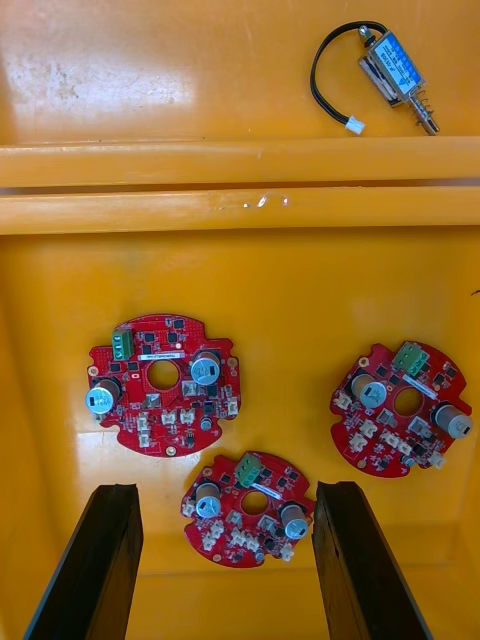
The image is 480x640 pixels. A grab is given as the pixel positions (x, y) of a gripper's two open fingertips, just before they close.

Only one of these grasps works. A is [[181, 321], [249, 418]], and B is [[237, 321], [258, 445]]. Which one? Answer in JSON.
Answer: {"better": "A", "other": "slips"}

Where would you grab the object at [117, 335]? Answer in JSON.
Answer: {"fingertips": [[190, 329], [210, 454]]}

